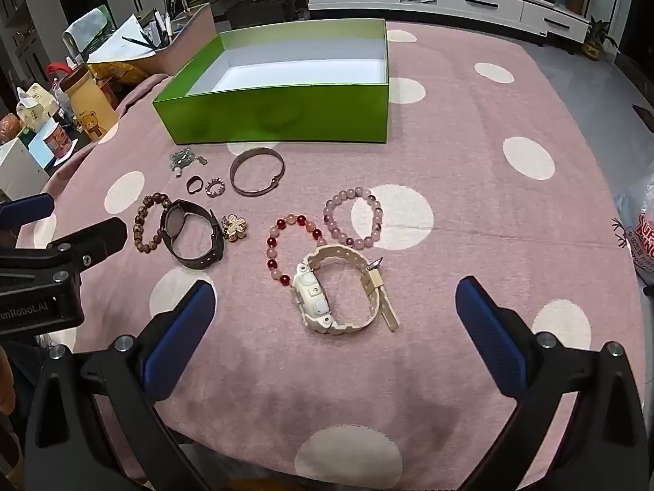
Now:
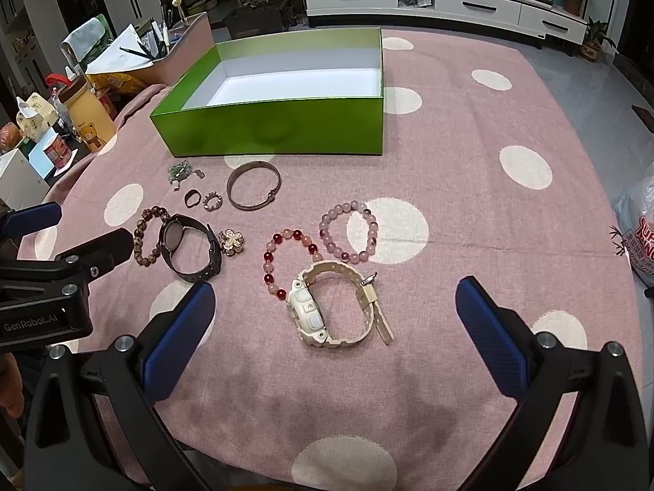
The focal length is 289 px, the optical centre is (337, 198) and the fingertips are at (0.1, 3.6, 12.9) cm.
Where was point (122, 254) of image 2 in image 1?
[115, 242]
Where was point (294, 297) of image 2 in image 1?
[299, 281]
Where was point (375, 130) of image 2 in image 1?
[380, 118]
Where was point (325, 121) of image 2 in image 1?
[331, 108]
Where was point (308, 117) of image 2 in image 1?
[314, 103]
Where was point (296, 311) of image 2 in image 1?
[302, 295]
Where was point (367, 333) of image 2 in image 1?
[372, 318]
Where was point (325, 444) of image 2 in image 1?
[329, 434]
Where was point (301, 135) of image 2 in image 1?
[306, 122]
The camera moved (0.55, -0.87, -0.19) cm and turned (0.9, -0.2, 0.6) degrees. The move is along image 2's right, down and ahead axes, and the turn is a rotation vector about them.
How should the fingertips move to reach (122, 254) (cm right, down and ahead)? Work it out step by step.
In image 1: (115, 242)
Lens distortion: too large to triangulate
Estimated depth: about 12.5 cm
Right of the camera: about -12.0 cm
Down from the camera: about 3.1 cm
From the fingertips = (right, down, depth) - fingertips = (-12.0, 3.1, 12.5) - (0.1, 3.6, 12.9) = (-12.1, -0.5, -0.4) cm
Would the fingertips close on that exact spot? no
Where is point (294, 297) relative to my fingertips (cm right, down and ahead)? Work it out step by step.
In image 1: (299, 281)
Lens distortion: too large to triangulate
Estimated depth: about 18.2 cm
Right of the camera: about -2.8 cm
Down from the camera: about 6.6 cm
From the fingertips = (right, down, depth) - fingertips = (-2.8, 6.6, 18.2) - (0.1, 3.6, 12.9) = (-2.9, 3.0, 5.3) cm
Would the fingertips close on that exact spot? no
